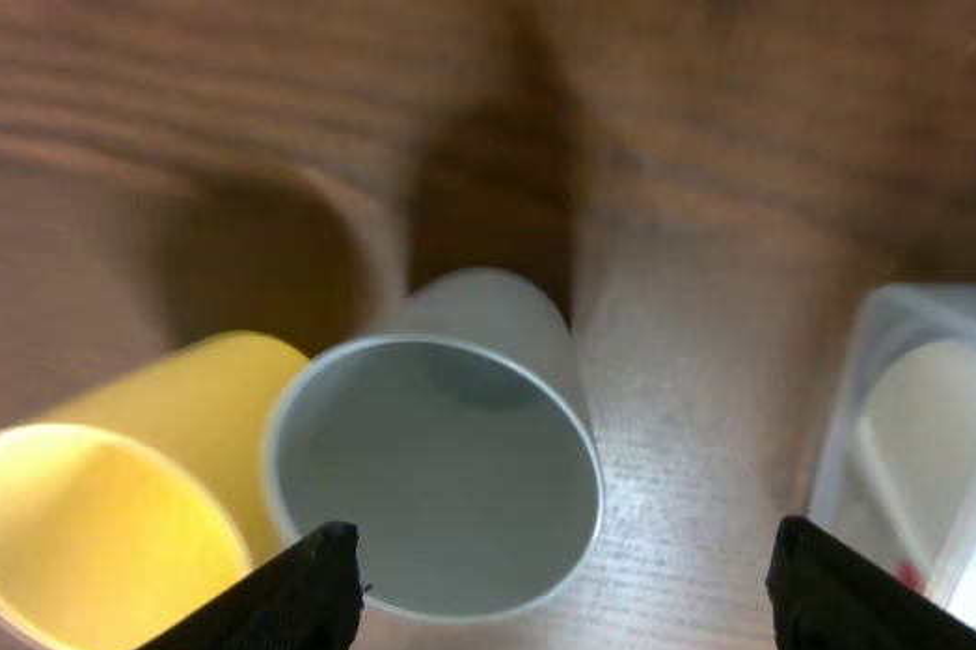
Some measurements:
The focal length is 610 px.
Give the along-axis distance from the fingertip plane to the yellow cup. I need it in cm.
6.7 centimeters
Give the horizontal offset in the image from the fingertips to the yellow cup. I need it in cm.
13.5 centimeters to the left
